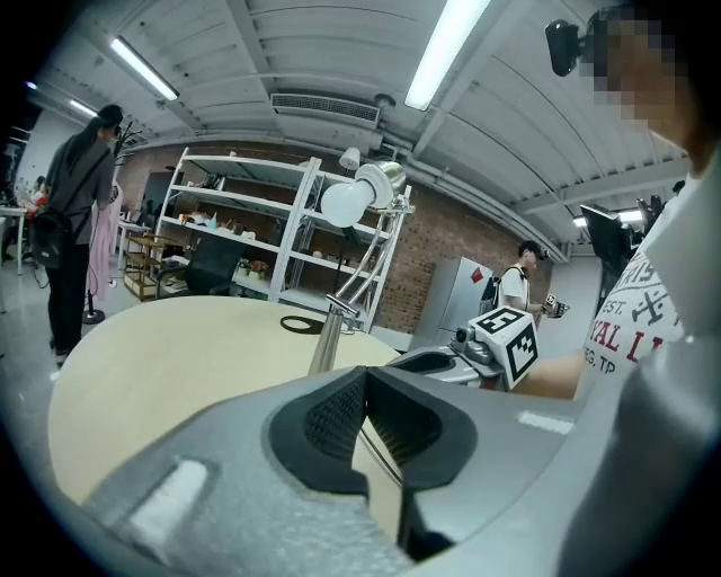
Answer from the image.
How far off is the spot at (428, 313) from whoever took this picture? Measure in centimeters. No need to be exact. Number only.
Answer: 206
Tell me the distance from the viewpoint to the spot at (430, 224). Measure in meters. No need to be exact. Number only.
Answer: 2.21
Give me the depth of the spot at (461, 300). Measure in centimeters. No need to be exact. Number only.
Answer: 173
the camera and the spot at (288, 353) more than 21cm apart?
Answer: Yes.
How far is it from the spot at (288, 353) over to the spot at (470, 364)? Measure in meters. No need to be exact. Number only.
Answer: 0.46
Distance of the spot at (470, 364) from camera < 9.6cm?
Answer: No.
